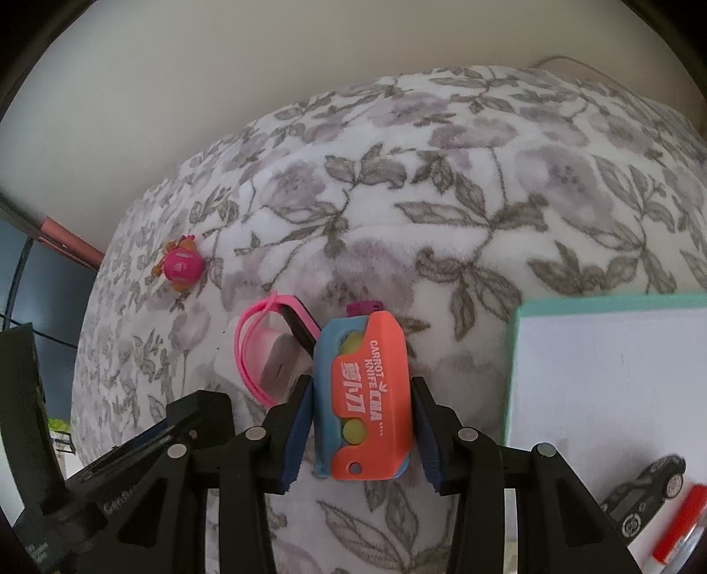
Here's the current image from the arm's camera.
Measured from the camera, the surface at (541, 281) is 11.6 centimeters away.
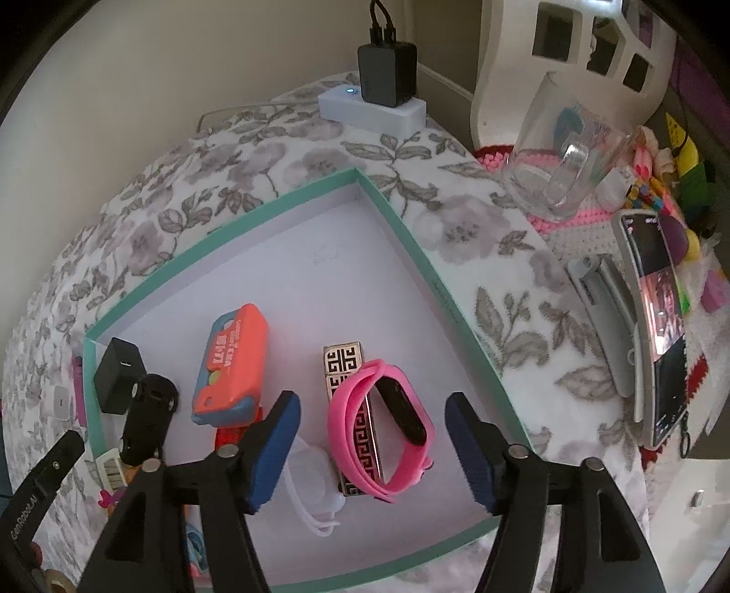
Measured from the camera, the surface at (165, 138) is 29.3 centimeters away.
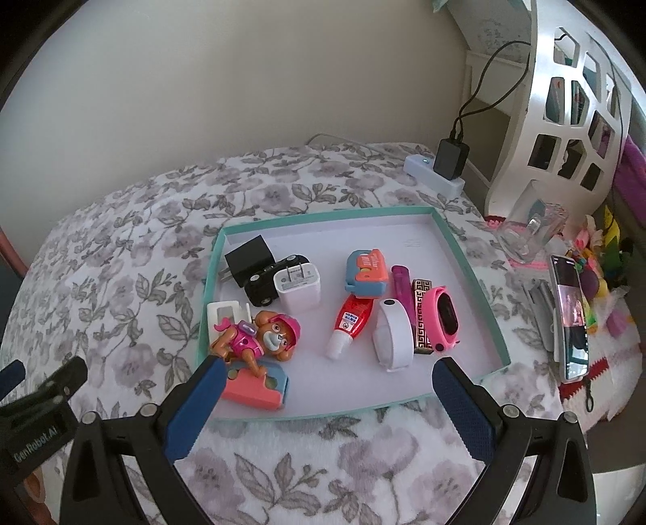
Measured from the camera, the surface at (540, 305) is 25.1 centimeters away.
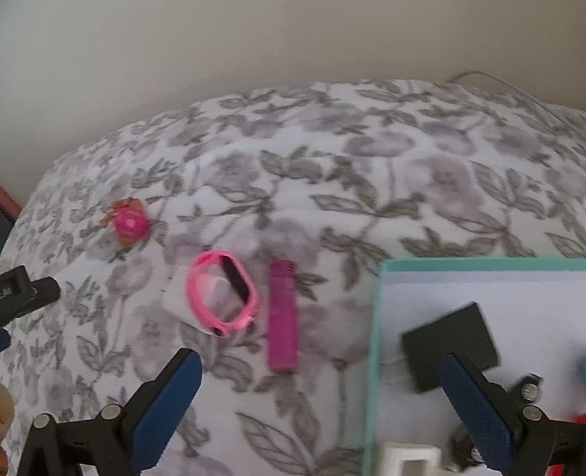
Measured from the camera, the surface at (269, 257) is 23.2 centimeters away.
